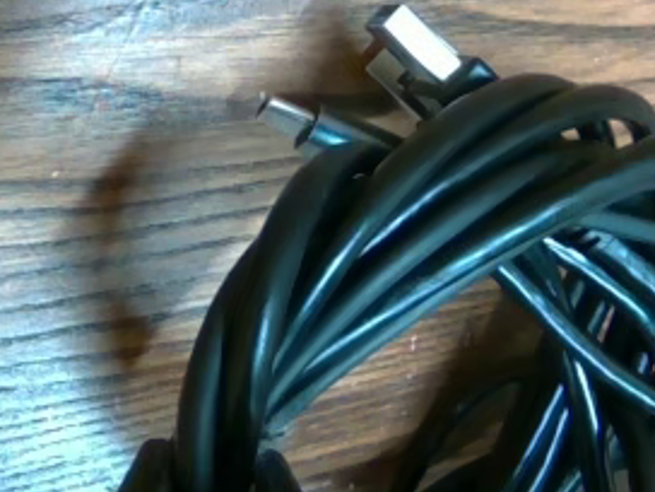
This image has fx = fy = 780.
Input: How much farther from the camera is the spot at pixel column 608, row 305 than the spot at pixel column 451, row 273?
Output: Just about 4.4 cm.
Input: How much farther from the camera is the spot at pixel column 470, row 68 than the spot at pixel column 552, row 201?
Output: Just about 2.3 cm.
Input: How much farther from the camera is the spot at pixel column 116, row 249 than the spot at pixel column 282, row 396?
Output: Just about 2.6 cm.
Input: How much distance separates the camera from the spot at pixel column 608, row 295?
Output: 14.0 cm from the camera.
